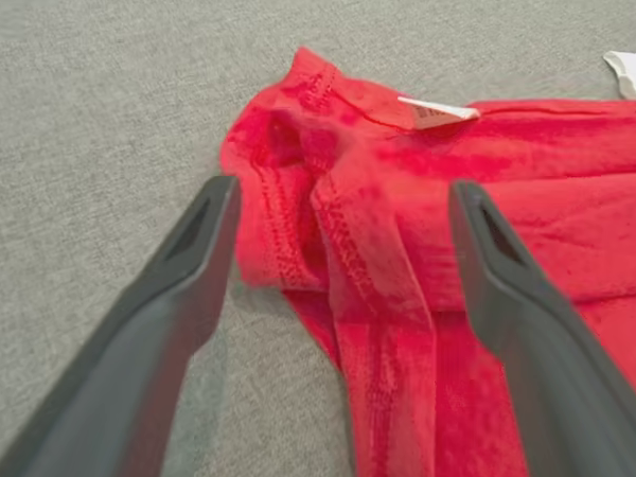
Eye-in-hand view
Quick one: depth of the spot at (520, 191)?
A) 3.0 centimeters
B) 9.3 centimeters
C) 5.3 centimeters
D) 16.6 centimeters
D
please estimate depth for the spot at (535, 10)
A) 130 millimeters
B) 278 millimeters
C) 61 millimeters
B
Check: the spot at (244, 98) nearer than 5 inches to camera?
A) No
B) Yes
A
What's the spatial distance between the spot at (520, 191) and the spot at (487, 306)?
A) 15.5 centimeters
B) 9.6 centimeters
B
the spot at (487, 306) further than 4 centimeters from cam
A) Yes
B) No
A
